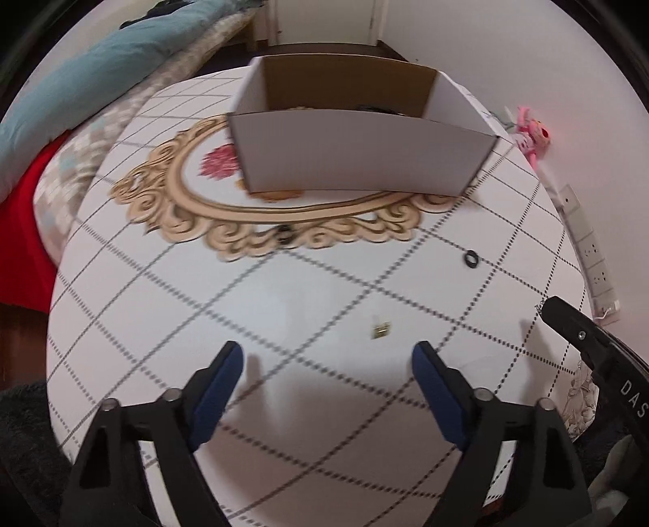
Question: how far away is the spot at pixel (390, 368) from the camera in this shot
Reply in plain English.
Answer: The spot at pixel (390, 368) appears at a camera distance of 0.133 m.

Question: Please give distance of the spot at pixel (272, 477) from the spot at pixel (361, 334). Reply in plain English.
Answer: In the real scene, the spot at pixel (272, 477) and the spot at pixel (361, 334) are separated by 0.102 m, point to point.

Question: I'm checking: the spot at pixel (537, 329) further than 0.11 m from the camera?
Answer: Yes

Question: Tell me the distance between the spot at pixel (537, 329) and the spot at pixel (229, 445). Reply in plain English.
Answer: Measured point to point, the spot at pixel (537, 329) and the spot at pixel (229, 445) are 0.234 m apart.

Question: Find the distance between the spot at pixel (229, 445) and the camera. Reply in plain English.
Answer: The spot at pixel (229, 445) sits 0.110 m from the camera.

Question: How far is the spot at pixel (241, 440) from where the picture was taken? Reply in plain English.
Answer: The depth at the spot at pixel (241, 440) is 0.113 m.

